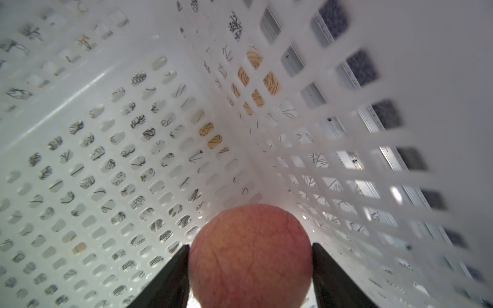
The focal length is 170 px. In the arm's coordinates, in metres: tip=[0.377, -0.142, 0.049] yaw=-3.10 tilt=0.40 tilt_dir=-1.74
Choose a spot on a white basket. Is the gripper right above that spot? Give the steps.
White basket: pixel (107, 134)
Where the gripper would land: (250, 253)
Error right in the image ≈ -0.090 m
Error up in the image ≈ 0.062 m
Image right, in the arm's axes = (cos(yaw), sin(yaw)) = (cos(-3.10), sin(-3.10)) = (-0.999, -0.042)
Image up, in the arm's axes = (-sin(yaw), cos(yaw)) = (0.042, -0.999)
Move = error right × image right + error up × image up = -0.090 × (-0.999, -0.042) + 0.062 × (0.042, -0.999) = (0.093, -0.058) m
Target = tip + move = (0.377, -0.142) + (0.093, -0.058) = (0.470, -0.200) m
Length of the move = √(0.093² + (-0.058)²) = 0.110 m
Lined up (within 0.02 m)? 0.110 ≥ 0.02, so no
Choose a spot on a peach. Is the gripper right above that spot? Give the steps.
Peach: pixel (251, 261)
Where the gripper would land: (250, 253)
Error right in the image ≈ -0.002 m
Error up in the image ≈ 0.009 m (measured parallel to the ground, though from here the point appears below the landing spot)
Image right, in the arm's axes = (cos(yaw), sin(yaw)) = (cos(-3.10), sin(-3.10)) = (-0.999, -0.042)
Image up, in the arm's axes = (-sin(yaw), cos(yaw)) = (0.042, -0.999)
Move = error right × image right + error up × image up = -0.002 × (-0.999, -0.042) + 0.009 × (0.042, -0.999) = (0.002, -0.009) m
Target = tip + move = (0.377, -0.142) + (0.002, -0.009) = (0.379, -0.151) m
Length of the move = √(0.002² + (-0.009)²) = 0.009 m
Lined up (within 0.02 m)? 0.009 < 0.02, so yes
